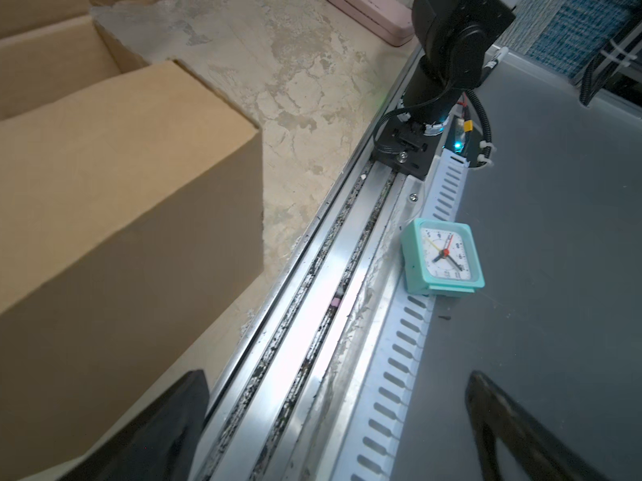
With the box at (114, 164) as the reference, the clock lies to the right in the picture.
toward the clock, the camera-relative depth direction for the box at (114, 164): farther
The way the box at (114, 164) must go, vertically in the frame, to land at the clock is down.
